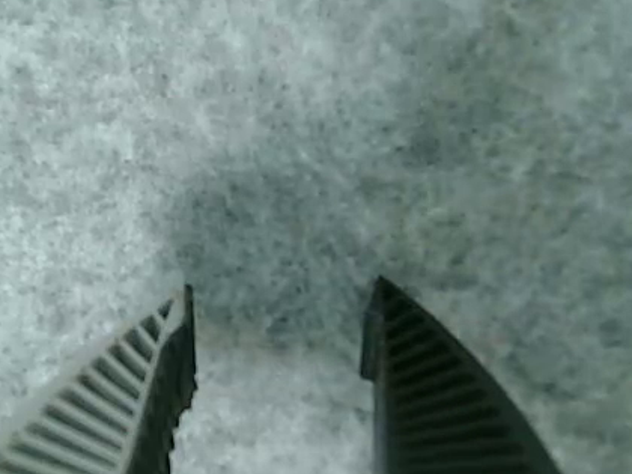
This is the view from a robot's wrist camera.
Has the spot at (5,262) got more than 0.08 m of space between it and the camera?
yes
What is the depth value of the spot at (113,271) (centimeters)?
approximately 12.2 cm
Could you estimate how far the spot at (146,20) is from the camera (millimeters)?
approximately 112 mm
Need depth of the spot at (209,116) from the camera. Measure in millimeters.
approximately 116 mm
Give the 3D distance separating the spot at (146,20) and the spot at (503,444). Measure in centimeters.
approximately 8.5 cm
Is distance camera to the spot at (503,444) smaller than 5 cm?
no
